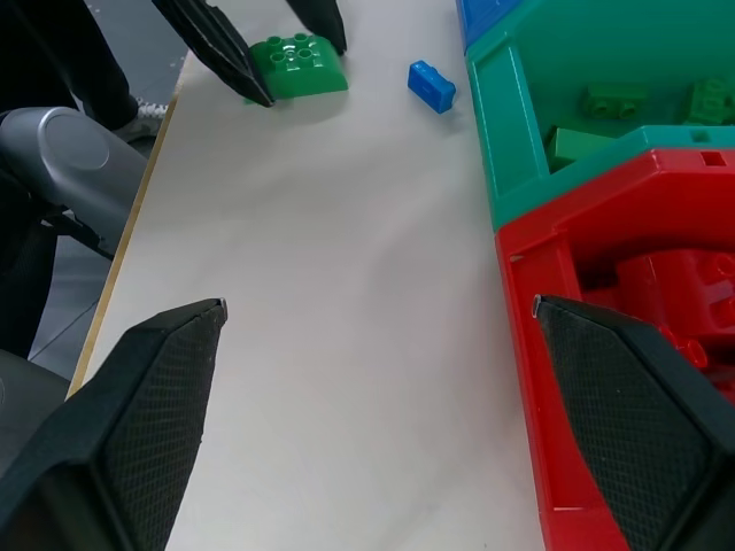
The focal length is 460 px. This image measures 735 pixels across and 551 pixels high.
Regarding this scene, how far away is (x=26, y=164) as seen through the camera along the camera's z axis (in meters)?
0.38

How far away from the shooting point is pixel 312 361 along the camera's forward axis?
0.20m

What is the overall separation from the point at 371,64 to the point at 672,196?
0.20 meters

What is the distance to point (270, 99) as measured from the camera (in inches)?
10.25

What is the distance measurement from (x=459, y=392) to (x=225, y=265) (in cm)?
12.3

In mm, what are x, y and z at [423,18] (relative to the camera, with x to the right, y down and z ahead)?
(44, -178, 317)

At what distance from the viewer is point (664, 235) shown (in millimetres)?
174

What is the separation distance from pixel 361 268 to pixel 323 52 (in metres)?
0.14

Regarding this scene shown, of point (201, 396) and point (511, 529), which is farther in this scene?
point (511, 529)

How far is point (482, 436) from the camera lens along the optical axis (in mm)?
179

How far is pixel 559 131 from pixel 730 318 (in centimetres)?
10.9

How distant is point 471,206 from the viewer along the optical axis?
23.6 cm

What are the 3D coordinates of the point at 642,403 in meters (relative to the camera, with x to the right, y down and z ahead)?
(0.042, 0.020, 0.067)

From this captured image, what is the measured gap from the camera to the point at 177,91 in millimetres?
275

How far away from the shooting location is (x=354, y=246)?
22.4cm

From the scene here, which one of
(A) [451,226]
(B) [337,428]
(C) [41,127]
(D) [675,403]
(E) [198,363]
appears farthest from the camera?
(C) [41,127]

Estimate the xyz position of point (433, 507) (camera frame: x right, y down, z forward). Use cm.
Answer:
(2.7, 8.8, 16.7)

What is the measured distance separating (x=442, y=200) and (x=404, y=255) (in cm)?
4.0

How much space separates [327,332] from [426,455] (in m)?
0.07

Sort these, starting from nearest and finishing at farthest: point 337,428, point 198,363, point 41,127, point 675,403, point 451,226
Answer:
1. point 675,403
2. point 198,363
3. point 337,428
4. point 451,226
5. point 41,127

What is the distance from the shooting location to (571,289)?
0.16 metres

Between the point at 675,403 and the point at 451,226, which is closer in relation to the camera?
the point at 675,403

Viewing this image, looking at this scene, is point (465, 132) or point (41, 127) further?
point (41, 127)
